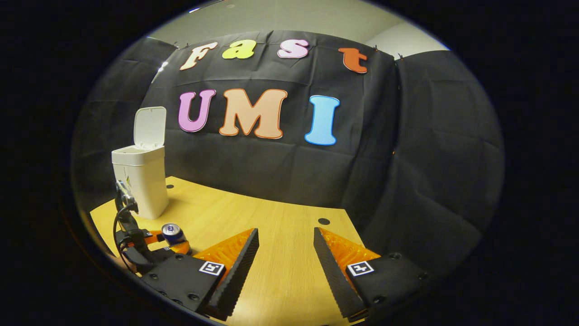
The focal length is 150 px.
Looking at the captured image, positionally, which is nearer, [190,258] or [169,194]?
[190,258]

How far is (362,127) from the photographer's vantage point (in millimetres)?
686

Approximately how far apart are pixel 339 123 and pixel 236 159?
581mm

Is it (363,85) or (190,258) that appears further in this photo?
(363,85)

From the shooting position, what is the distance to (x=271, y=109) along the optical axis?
0.685m

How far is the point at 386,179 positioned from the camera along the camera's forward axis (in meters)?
0.769

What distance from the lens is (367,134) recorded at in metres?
0.705

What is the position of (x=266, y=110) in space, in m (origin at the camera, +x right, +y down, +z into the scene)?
(-0.097, -0.385, 0.687)

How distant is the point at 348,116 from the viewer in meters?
0.681

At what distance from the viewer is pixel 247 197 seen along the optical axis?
0.778 m

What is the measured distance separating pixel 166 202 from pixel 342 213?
0.878m

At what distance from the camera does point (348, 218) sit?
0.686m

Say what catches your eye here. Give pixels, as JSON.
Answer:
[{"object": "can", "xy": [173, 232]}, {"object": "bin", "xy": [141, 181]}]

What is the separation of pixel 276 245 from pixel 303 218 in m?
0.236

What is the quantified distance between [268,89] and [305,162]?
0.488 metres

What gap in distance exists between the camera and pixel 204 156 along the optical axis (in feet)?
2.481

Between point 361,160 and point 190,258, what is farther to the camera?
point 361,160

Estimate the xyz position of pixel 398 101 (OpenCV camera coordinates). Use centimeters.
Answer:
(74.0, -56.4, 64.4)
